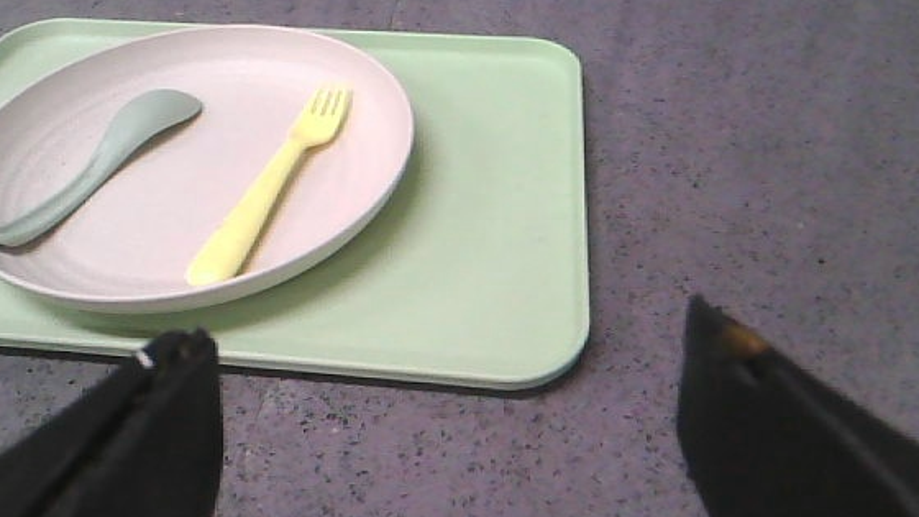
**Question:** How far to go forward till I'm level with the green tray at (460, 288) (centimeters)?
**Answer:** About 22.1 cm, forward only.

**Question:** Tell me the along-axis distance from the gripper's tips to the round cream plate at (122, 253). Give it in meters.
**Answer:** 0.245 m from the fingertips.

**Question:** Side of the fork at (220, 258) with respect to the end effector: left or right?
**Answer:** left

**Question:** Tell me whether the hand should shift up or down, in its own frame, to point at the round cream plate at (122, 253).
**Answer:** It's down.

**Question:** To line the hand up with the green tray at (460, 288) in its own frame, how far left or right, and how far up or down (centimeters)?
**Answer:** Move the gripper 1.0 cm right and 10.9 cm down.

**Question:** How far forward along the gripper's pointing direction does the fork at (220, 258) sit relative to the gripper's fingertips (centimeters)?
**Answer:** Around 22.9 cm forward.

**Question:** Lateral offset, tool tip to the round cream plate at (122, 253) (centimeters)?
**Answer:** 14.9 cm left, roughly.

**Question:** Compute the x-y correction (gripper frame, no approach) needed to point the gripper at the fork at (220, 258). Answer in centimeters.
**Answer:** In gripper coordinates, pointing the fingers straight at the fork at (220, 258) calls for a shift of 9.9 cm left and 9.9 cm down.

